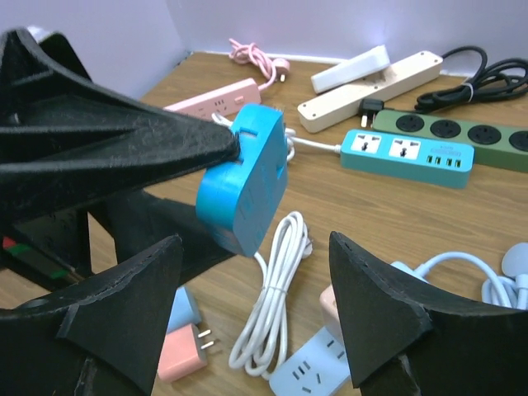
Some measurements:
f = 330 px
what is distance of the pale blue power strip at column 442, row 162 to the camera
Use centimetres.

Approximately 39.3 centimetres.

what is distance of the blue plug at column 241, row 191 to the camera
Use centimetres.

Approximately 11.9 centimetres.

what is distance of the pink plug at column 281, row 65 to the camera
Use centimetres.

Approximately 62.1 centimetres.

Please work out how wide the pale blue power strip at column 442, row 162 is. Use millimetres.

Approximately 56 millimetres.

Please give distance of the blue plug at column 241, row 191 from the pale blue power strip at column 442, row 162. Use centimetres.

Approximately 35.7 centimetres.

